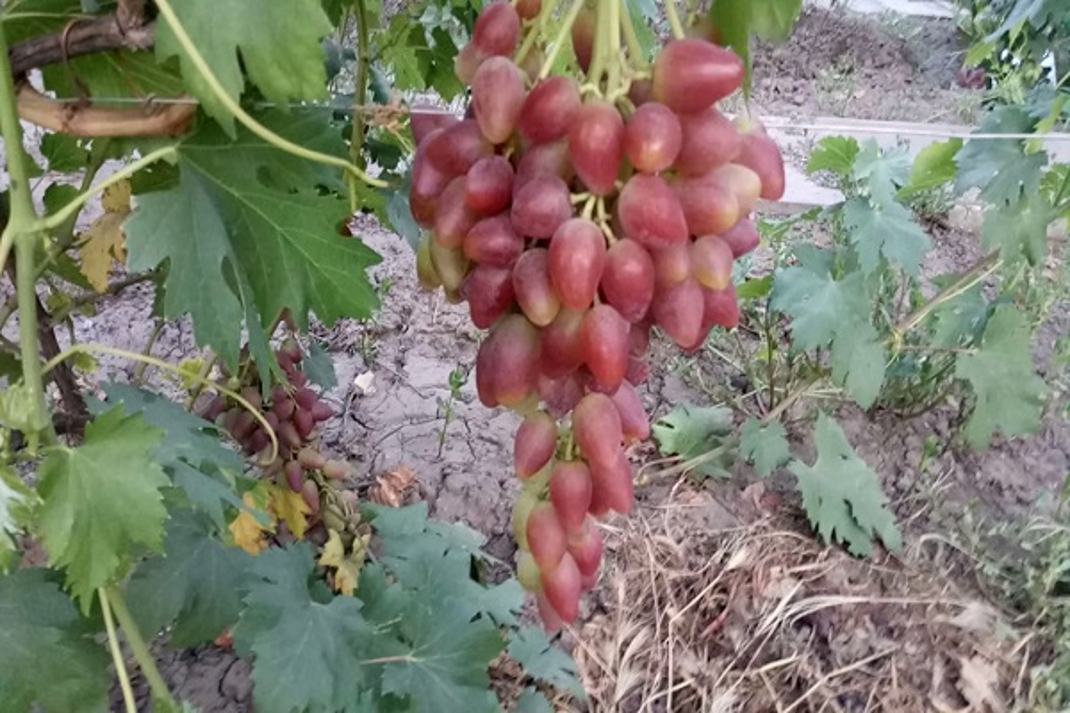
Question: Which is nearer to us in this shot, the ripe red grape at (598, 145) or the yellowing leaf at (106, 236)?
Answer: ripe red grape

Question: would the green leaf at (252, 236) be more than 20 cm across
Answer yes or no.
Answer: No

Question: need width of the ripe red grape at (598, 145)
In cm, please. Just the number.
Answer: 1.7

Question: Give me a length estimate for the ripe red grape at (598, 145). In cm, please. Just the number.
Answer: 3.0

